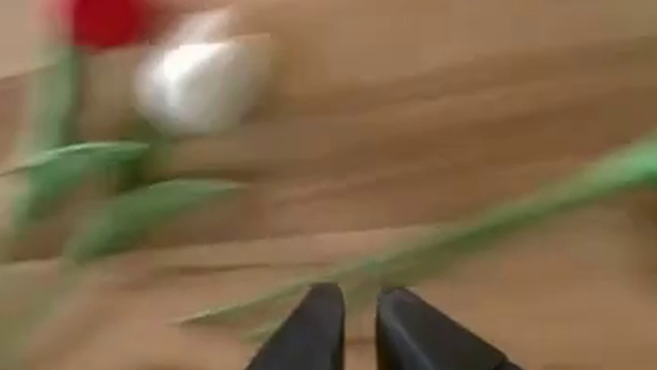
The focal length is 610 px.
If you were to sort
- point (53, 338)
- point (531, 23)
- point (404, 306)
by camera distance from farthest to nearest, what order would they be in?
point (53, 338)
point (531, 23)
point (404, 306)

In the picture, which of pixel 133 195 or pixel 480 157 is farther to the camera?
pixel 133 195

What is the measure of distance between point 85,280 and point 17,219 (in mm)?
46

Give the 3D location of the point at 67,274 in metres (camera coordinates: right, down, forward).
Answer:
(-0.126, 0.043, 0.291)

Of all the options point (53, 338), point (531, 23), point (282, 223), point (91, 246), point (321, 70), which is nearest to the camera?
point (531, 23)

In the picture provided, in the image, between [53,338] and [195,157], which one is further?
[53,338]

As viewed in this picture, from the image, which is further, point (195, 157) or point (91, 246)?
point (91, 246)

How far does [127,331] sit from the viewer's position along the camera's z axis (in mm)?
286

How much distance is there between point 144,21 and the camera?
23.8cm

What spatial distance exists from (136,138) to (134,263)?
5.8cm

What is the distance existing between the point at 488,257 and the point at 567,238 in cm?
2.7

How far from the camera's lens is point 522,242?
21.3 cm

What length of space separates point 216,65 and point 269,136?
1.60 inches

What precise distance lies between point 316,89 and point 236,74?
2.9 centimetres

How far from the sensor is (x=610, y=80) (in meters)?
0.19

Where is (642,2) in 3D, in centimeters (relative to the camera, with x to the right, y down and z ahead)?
(9.2, -5.4, 18.4)

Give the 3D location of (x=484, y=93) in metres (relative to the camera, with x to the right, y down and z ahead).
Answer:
(0.051, -0.030, 0.206)

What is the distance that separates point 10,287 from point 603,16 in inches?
11.48

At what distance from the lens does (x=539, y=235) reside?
211 millimetres

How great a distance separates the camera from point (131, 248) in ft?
0.90

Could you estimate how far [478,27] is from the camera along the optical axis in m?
0.20

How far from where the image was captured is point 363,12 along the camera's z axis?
8.36 inches

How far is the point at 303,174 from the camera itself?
23.5 centimetres
